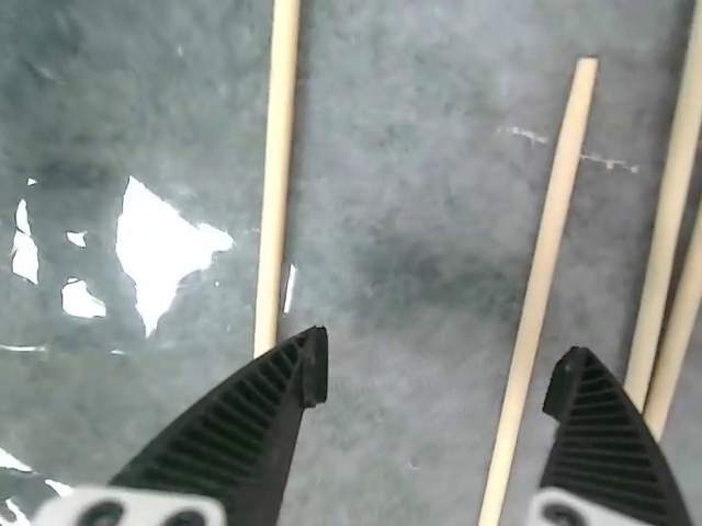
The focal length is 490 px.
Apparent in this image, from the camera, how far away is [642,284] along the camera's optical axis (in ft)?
0.442

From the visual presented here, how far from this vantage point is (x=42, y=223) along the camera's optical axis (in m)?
0.134

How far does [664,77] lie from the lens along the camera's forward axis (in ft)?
0.401

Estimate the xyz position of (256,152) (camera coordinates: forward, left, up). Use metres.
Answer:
(0.129, 0.027, 0.029)

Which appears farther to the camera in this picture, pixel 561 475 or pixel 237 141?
pixel 237 141

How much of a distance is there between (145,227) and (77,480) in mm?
84

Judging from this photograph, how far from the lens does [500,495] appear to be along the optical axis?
0.149 meters

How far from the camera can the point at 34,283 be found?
0.138 metres

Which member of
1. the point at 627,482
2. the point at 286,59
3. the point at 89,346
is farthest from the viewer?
the point at 89,346

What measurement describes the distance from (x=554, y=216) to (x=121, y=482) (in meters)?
0.112

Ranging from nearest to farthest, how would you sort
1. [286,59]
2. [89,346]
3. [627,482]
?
[627,482], [286,59], [89,346]

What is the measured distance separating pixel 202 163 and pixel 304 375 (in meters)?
0.061

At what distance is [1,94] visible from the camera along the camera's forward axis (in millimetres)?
126

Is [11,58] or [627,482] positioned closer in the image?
[627,482]

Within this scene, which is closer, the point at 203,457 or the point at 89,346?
the point at 203,457

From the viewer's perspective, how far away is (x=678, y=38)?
120 mm

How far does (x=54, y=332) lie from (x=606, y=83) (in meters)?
0.162

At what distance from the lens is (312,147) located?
0.420ft

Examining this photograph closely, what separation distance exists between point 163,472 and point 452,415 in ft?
0.287

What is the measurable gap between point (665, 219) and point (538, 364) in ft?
0.166

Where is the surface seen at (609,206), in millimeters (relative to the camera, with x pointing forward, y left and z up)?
(130, -65, 15)

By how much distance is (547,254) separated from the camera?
0.433 ft

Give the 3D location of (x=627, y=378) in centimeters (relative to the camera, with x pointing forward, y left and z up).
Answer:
(13.9, -7.5, -3.2)
